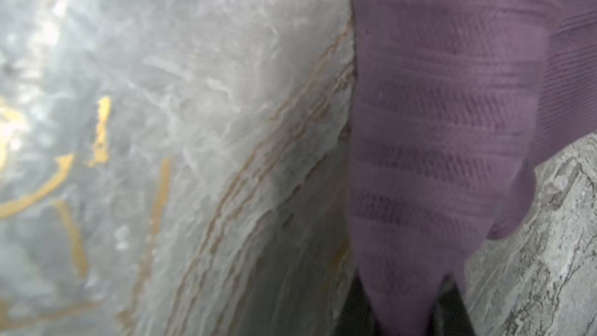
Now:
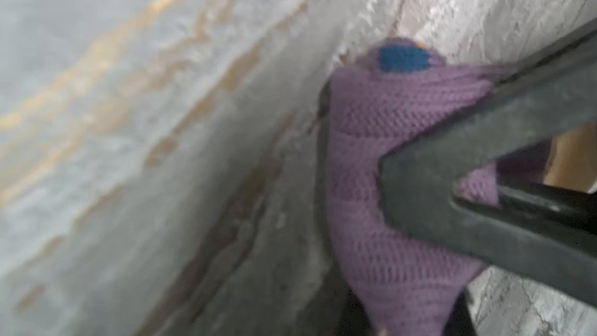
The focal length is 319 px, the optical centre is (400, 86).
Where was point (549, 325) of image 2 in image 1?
out of view
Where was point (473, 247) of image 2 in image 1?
moved
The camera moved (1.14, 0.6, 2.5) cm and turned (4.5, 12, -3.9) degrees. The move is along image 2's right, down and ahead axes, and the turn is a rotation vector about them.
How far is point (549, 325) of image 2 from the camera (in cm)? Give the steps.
Same point in image 1: out of view, so can't triangulate
Depth by eye ≈ 22.3 cm
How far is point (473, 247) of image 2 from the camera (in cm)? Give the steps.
Same point in image 1: it moved, so can't triangulate
Depth by eye ≈ 6.5 cm
